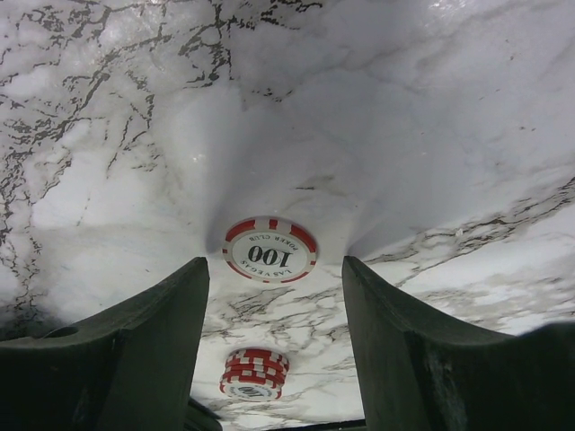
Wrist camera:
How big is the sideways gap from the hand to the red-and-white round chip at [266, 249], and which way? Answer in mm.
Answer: left by 4 mm
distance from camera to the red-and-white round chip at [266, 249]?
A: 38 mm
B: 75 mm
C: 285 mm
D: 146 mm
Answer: D
